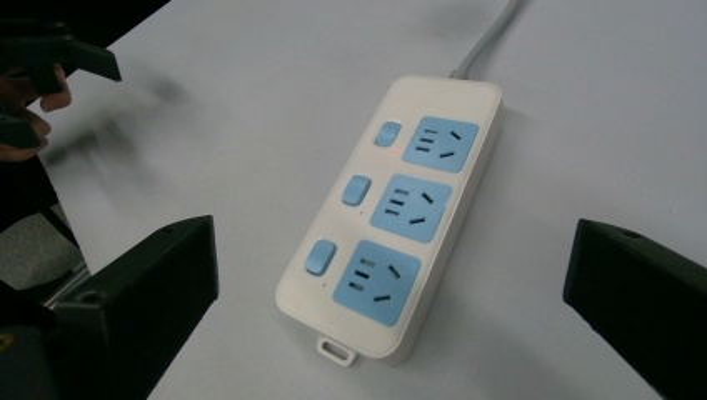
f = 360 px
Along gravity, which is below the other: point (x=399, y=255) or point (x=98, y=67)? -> The one that's lower is point (x=399, y=255).
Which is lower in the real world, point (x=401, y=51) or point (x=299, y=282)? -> The one that's lower is point (x=401, y=51).
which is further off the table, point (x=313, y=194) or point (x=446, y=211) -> Of point (x=313, y=194) and point (x=446, y=211), point (x=446, y=211) is higher.
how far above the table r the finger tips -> The tool tip's height over the table is 9.4 cm.
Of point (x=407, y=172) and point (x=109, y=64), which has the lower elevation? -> The one that's lower is point (x=407, y=172).
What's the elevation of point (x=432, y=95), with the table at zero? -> Point (x=432, y=95) is 2.9 cm above the table.
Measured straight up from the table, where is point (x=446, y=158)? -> Relative to the table, the height of point (x=446, y=158) is 2.9 cm.
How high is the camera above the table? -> The camera is 19.1 cm above the table.
